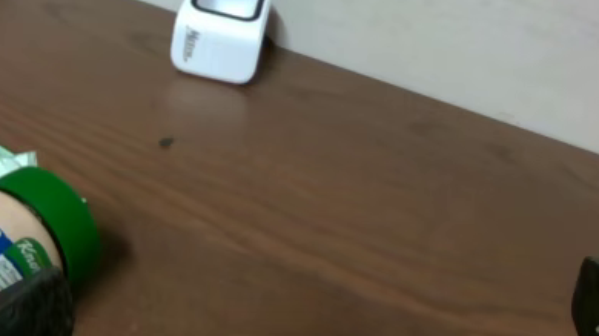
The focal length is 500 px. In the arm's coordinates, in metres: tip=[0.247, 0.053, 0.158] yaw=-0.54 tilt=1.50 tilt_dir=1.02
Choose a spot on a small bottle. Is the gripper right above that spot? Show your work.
Small bottle: pixel (16, 229)
Spot straight below the gripper: below the image
Gap right in the image ≈ -0.115 m
Gap up in the image ≈ 0.104 m
Image right, in the arm's axes = (cos(yaw), sin(yaw)) = (cos(-0.54), sin(-0.54)) = (0.858, -0.514)
Image up, in the arm's axes = (-sin(yaw), cos(yaw)) = (0.514, 0.858)
Move = gap right * image right + gap up * image up = -0.115 * (0.858, -0.514) + 0.104 * (0.514, 0.858) = (-0.045, 0.148) m
Target = tip + move = (0.247, 0.053) + (-0.045, 0.148) = (0.202, 0.201) m
Distance to move = sqrt((-0.045)^2 + 0.148^2) = 0.155 m
Lined up (within 0.02 m)? 0.155 >= 0.02, so no
